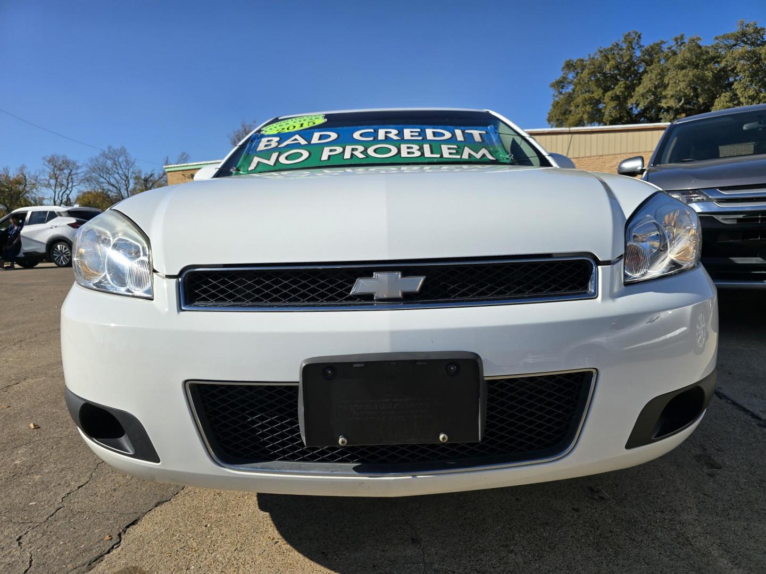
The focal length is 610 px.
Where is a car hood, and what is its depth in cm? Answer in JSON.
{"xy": [383, 216], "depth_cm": 154.9}
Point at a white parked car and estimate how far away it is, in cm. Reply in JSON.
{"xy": [388, 316], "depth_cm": 146.6}
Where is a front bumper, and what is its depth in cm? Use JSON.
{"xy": [277, 346], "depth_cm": 145.5}
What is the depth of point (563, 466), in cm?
153.3
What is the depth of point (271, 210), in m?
1.61
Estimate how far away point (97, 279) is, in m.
1.68
